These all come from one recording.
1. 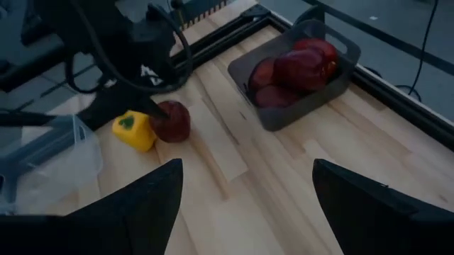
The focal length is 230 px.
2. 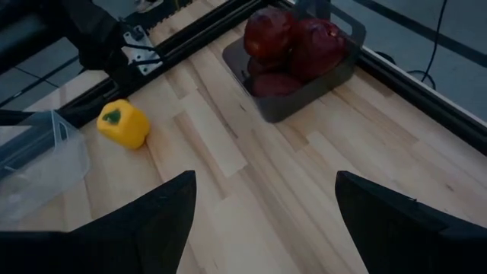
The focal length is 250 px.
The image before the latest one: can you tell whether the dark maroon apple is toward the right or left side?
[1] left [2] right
2
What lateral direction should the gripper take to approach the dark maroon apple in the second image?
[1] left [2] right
2
